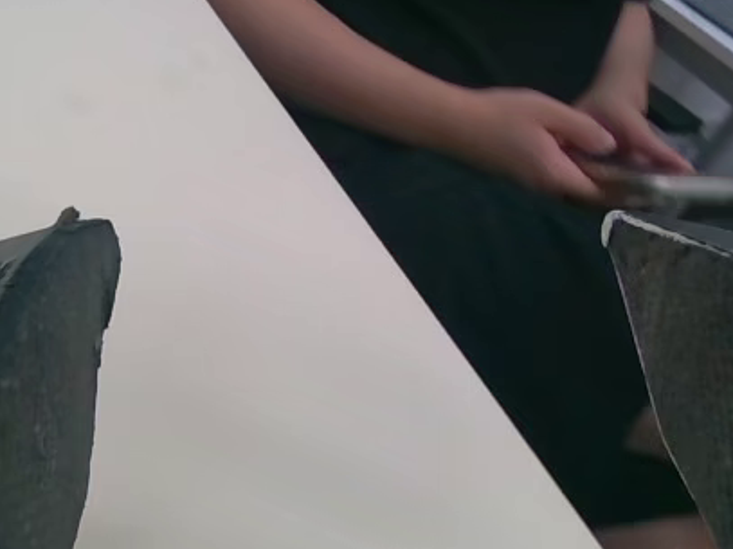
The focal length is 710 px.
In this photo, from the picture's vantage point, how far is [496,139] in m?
0.53

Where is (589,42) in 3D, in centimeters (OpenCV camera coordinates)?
(23.3, -24.4, 74.6)

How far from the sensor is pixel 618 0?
2.453ft

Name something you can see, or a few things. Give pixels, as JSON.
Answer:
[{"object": "phone", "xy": [656, 184]}]

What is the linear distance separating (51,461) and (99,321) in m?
0.03

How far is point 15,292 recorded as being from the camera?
2.60 inches

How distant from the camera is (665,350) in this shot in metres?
0.09

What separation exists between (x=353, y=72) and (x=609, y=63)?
1.200 feet

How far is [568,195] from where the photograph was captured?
1.740 feet

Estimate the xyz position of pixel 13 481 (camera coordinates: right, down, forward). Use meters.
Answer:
(-0.032, 0.019, 0.062)

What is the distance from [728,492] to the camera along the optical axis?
0.254 feet

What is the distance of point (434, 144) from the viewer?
545 mm

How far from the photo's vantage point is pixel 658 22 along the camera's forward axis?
0.87 meters

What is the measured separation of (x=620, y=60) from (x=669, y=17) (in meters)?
0.16
